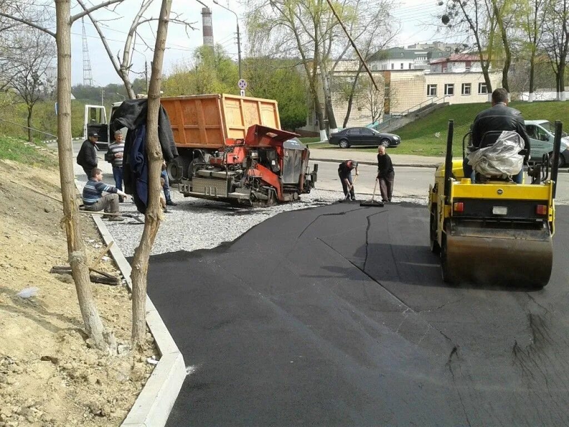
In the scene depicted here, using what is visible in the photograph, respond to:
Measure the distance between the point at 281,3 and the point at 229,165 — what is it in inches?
321

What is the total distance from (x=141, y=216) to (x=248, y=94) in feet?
148

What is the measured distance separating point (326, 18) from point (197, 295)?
37.3 m

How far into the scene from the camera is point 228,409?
4.18m

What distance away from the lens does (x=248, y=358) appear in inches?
197

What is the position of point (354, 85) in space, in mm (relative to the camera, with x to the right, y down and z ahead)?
(5898, -10701, 51656)

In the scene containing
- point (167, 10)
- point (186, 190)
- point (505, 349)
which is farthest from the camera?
point (186, 190)

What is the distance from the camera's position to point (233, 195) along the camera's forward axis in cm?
1336

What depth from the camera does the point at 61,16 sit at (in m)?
4.20

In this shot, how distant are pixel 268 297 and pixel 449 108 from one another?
4707cm

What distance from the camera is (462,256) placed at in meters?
6.77

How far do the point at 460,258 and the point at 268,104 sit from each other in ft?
35.0

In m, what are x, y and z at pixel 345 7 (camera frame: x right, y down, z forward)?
(4.15, -14.06, 42.03)

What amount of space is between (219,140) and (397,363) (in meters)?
10.8

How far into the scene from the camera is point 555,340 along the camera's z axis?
542cm

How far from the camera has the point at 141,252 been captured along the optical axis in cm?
471

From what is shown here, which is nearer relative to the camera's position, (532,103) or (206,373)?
(206,373)

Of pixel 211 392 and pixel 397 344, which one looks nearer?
pixel 211 392

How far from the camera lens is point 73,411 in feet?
12.6

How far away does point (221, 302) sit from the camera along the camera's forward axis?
21.2 feet

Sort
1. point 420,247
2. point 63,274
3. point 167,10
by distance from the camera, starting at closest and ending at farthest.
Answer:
point 167,10
point 63,274
point 420,247

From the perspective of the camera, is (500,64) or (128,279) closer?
(128,279)

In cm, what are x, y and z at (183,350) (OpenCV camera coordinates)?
(-86, 116, 520)
